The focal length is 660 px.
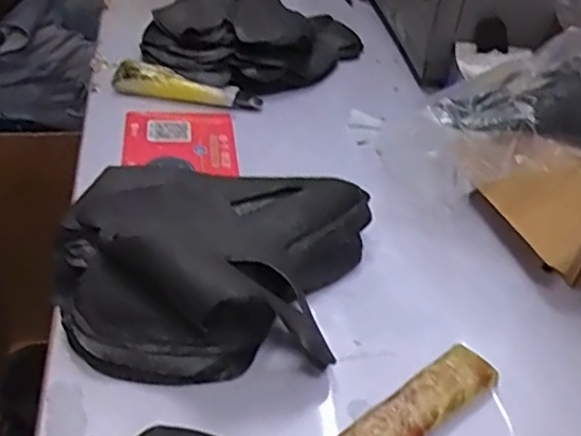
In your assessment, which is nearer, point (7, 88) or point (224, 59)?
point (224, 59)

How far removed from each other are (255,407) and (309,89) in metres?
0.457

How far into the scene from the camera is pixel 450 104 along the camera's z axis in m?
0.601

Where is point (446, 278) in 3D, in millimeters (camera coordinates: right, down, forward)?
(137, 54, 580)

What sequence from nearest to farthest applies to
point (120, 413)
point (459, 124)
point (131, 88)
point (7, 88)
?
point (120, 413), point (459, 124), point (131, 88), point (7, 88)

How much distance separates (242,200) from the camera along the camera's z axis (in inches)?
21.68

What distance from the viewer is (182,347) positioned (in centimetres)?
45.0

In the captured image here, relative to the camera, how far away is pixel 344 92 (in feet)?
2.670

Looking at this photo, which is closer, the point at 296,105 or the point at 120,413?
the point at 120,413

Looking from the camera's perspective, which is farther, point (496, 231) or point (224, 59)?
point (224, 59)

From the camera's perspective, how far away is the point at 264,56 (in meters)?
0.785

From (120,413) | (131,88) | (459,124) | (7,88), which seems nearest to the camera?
(120,413)

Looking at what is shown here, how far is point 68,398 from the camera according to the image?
17.78 inches

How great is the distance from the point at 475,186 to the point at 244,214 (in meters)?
0.232

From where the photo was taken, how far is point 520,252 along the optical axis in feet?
2.026

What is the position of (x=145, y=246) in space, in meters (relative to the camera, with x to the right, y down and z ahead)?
(-0.098, 0.019, 0.443)

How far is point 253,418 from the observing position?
0.449 m

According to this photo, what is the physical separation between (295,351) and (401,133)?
34.8 cm

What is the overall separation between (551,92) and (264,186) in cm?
25.9

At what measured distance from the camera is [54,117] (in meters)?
1.210

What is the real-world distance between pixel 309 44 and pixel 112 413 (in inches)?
21.69

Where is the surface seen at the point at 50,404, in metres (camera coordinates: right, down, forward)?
(-0.164, 0.127, 0.444)

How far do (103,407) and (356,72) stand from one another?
0.568 metres
